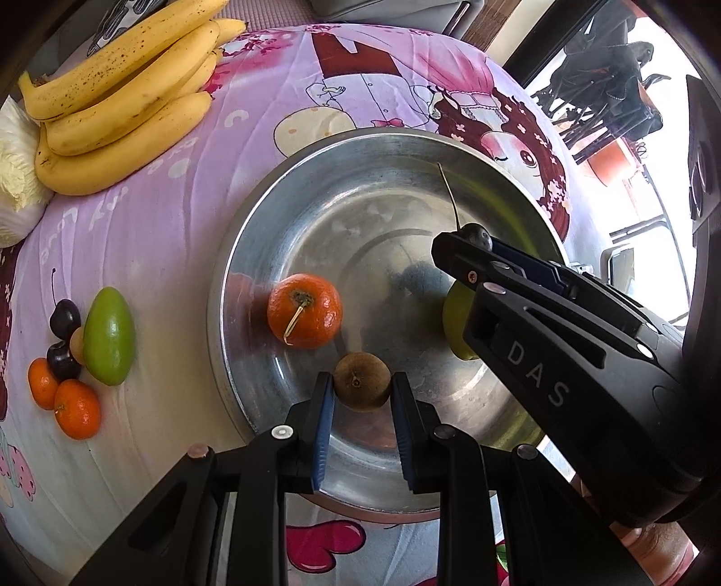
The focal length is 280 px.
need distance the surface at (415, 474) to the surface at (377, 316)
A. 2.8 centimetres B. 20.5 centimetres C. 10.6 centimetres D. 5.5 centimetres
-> C
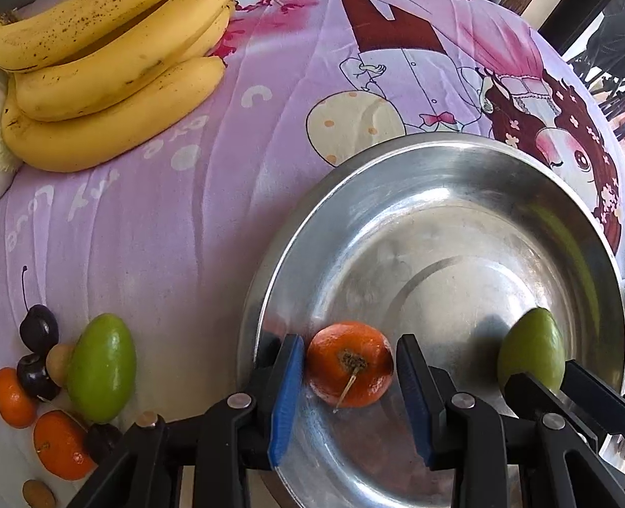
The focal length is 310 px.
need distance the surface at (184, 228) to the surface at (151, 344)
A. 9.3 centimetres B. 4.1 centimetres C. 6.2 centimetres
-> C
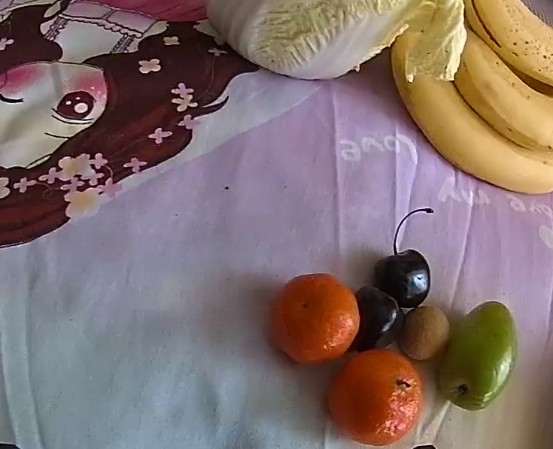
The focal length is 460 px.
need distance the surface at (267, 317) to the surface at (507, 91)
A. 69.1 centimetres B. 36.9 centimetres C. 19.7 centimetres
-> C
